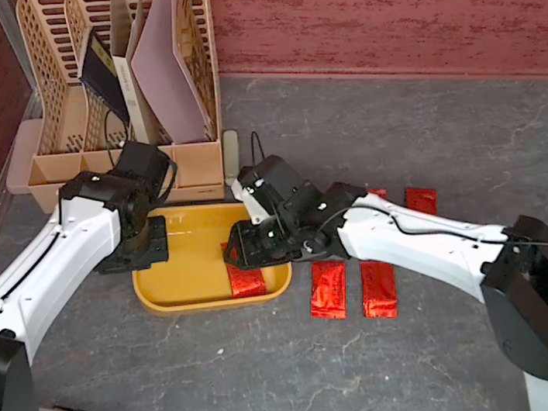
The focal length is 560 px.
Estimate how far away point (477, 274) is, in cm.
51.8
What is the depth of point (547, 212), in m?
1.029
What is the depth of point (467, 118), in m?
1.170
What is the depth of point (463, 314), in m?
0.905
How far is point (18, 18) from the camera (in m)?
0.961
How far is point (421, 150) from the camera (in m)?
1.120
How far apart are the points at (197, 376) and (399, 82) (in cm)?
72.1
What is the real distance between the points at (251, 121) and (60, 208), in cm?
61.3
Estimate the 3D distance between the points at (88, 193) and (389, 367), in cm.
53.5
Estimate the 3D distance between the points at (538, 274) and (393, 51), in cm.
73.3
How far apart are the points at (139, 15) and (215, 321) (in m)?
0.503
